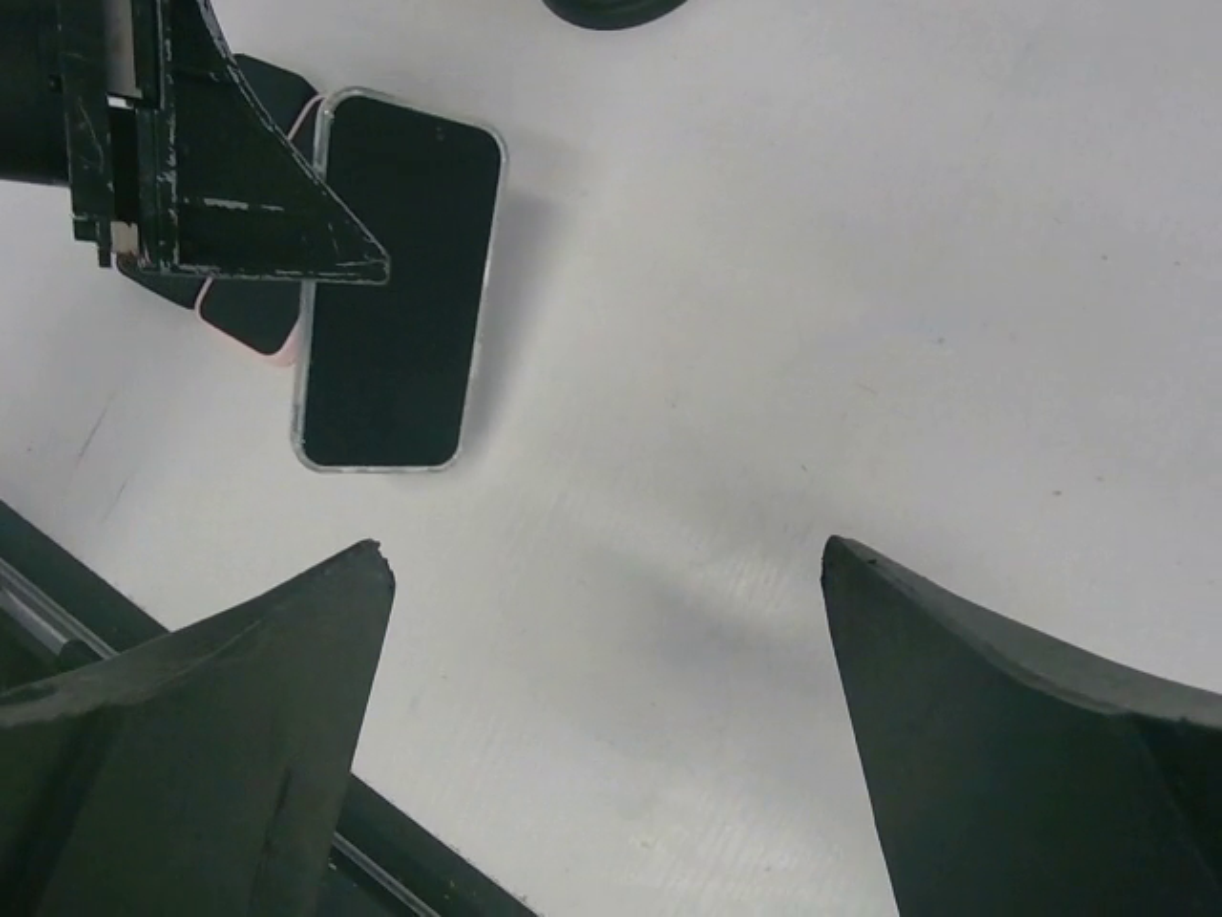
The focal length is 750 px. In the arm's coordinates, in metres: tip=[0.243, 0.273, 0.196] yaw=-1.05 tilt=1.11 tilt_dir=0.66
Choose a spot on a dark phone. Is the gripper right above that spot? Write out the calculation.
Dark phone: pixel (384, 381)
Going straight down, the gripper lands at: (723, 596)
Gap right in the image: about -0.130 m
Gap up in the image: about 0.087 m
Image right, in the arm's axes = (cos(yaw), sin(yaw)) = (cos(-1.05), sin(-1.05)) = (0.498, -0.867)
Image up, in the arm's axes = (-sin(yaw), cos(yaw)) = (0.867, 0.498)
Move = gap right * image right + gap up * image up = -0.130 * (0.498, -0.867) + 0.087 * (0.867, 0.498) = (0.011, 0.156) m
Target = tip + move = (0.243, 0.273) + (0.011, 0.156) = (0.254, 0.429) m
Length of the move = sqrt(0.011^2 + 0.156^2) = 0.156 m
Lined up (within 0.02 m)? 0.156 >= 0.02, so no
